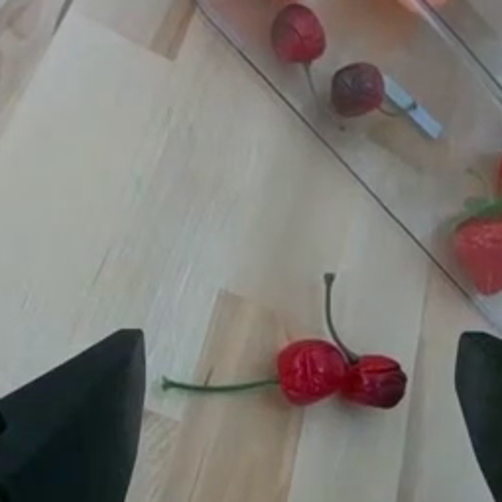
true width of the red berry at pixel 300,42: 0.9 inches
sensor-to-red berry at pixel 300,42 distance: 10.3 inches
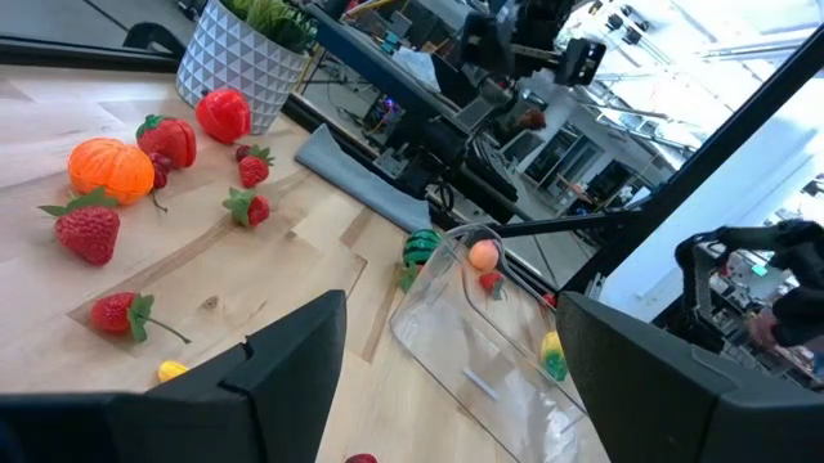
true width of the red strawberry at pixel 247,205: 1.3 inches
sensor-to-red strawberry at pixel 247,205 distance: 13.0 inches
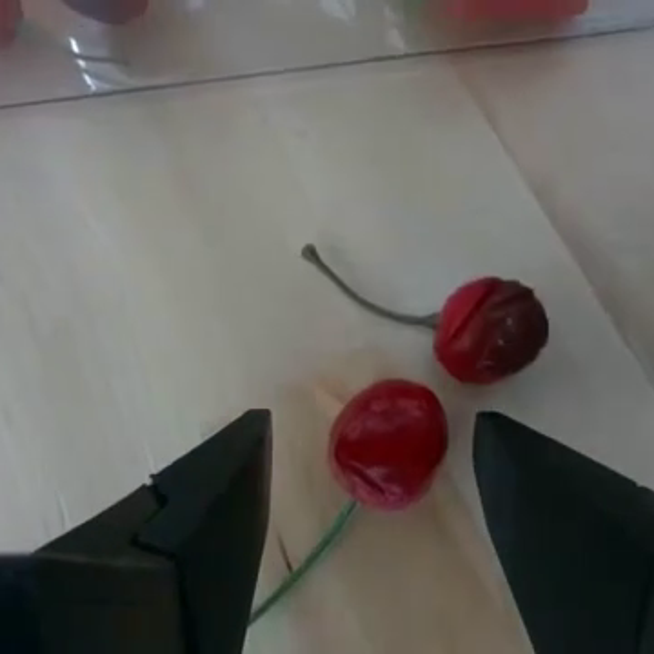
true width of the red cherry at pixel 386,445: 0.8 inches
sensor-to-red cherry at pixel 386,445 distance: 4.0 inches
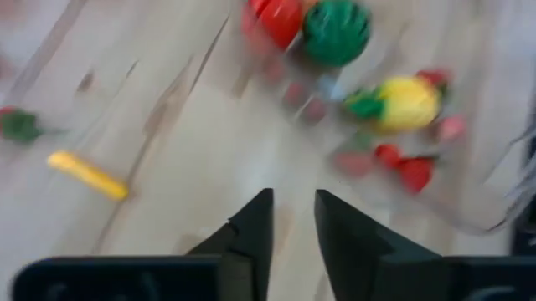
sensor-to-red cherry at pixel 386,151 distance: 10.5 inches
